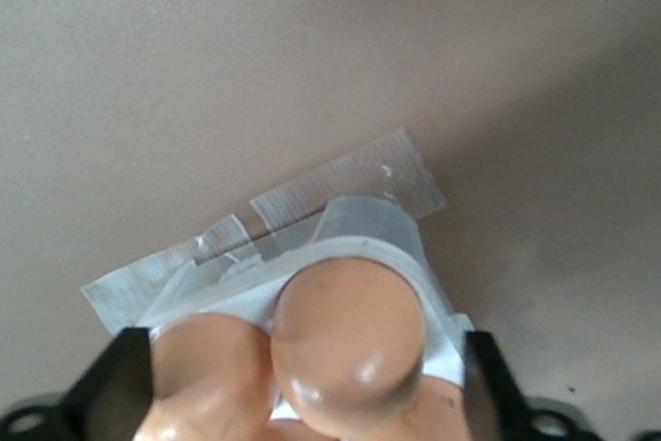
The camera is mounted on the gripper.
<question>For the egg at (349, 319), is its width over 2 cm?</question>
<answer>Yes.</answer>
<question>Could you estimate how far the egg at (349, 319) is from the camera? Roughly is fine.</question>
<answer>That's 14 cm.</answer>
